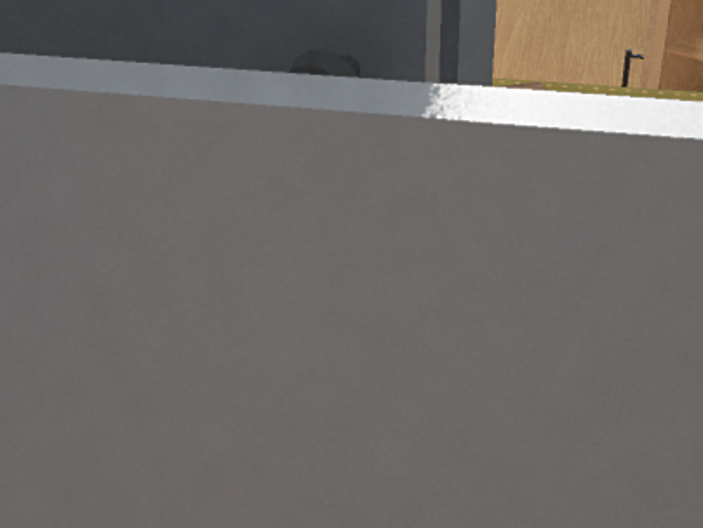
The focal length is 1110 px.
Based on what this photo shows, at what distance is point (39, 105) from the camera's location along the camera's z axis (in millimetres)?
282

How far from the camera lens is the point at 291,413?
1.052 ft

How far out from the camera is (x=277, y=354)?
0.310 m

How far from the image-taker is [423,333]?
11.62 inches

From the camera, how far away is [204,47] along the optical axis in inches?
15.96

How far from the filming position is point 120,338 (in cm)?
31.9

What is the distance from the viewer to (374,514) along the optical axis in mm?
335

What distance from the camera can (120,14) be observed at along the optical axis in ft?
1.356

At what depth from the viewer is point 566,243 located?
0.890ft
